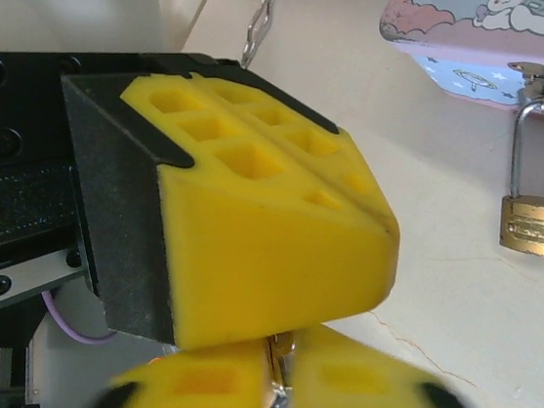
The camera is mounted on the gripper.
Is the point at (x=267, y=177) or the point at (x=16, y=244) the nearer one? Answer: The point at (x=267, y=177).
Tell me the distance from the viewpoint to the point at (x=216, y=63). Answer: 0.107 metres.
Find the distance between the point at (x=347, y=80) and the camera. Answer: 0.321 metres.
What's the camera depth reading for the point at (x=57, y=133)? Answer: 0.093 metres.
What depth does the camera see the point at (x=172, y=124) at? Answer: 0.072 metres.
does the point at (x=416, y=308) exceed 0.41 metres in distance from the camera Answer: No.
